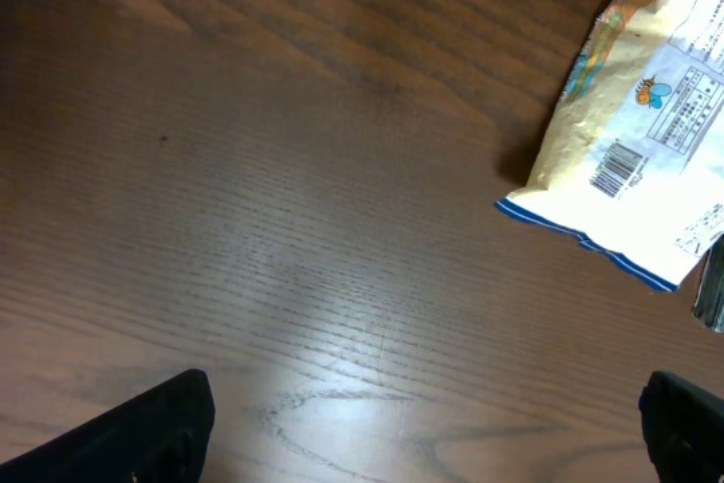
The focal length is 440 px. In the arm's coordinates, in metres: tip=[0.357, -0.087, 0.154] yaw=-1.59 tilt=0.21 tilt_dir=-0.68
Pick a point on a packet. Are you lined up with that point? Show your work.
Packet: pixel (707, 78)
Spot straight below the gripper: (385, 219)
Offset right in the image ≈ 0.152 m
Offset up in the image ≈ 0.077 m
Image right, in the arm's axes = (cos(yaw), sin(yaw)) = (cos(-1.59), sin(-1.59)) = (-0.019, -1.000)
Image up, in the arm's axes = (-sin(yaw), cos(yaw)) = (1.000, -0.019)
Move = offset right × image right + offset up × image up = 0.152 × (-0.019, -1.000) + 0.077 × (1.000, -0.019) = (0.074, -0.153) m
Target = tip + move = (0.357, -0.087) + (0.074, -0.153) = (0.431, -0.240) m
Distance to move = √(0.074² + (-0.153)²) = 0.170 m
Lined up (within 0.02 m)? 0.170 ≥ 0.02, so no
